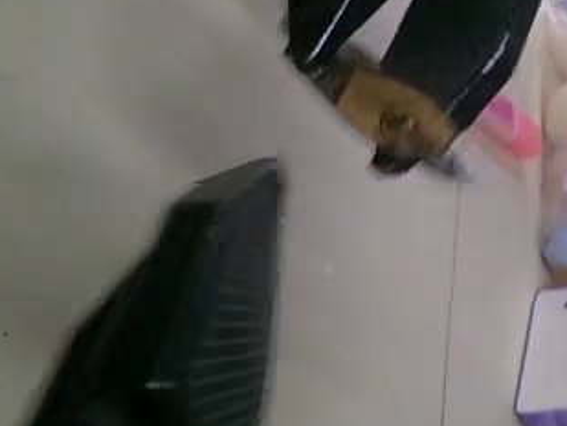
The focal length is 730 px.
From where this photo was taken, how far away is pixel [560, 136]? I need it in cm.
53.5
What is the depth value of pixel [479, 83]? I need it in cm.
13.8
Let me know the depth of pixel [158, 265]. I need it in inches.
3.0
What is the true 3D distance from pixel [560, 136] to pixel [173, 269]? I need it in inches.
20.3
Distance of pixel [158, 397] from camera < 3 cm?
No.
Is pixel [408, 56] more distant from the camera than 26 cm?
No.
